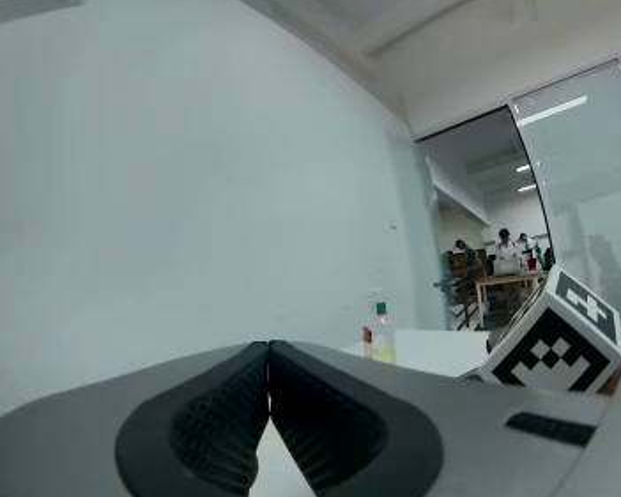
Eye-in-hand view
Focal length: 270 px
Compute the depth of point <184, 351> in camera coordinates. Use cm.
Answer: 63.7 cm.
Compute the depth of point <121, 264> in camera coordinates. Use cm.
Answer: 54.1 cm.
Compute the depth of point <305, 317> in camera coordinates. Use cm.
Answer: 97.7 cm.
